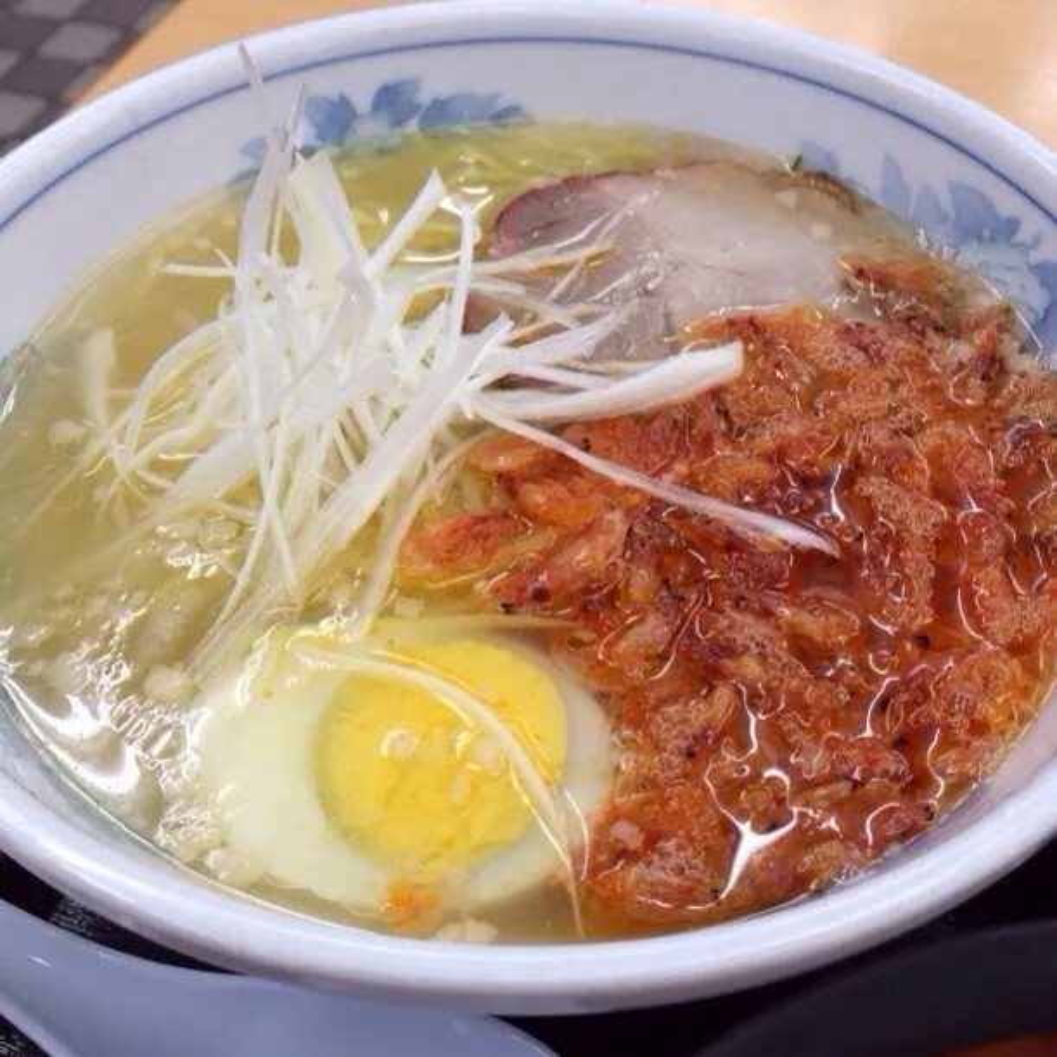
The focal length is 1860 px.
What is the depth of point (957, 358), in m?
0.275
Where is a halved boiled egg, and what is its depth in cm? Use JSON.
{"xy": [403, 768], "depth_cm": 23.9}
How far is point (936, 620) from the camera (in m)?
0.247
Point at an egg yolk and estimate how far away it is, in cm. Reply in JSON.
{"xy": [436, 758], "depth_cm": 24.0}
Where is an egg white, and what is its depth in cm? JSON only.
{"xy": [294, 812], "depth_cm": 23.8}
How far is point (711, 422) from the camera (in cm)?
26.8
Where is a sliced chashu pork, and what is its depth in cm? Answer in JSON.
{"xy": [687, 244], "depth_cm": 30.0}
